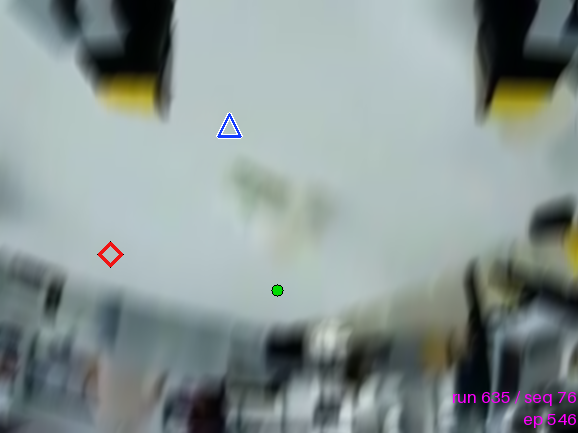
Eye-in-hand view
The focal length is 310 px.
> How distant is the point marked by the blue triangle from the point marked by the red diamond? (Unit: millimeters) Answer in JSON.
{"value_mm": 525}
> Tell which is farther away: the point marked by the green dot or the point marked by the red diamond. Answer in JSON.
{"value": "point marked by the green dot"}
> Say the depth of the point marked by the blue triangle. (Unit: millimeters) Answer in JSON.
{"value_mm": 332}
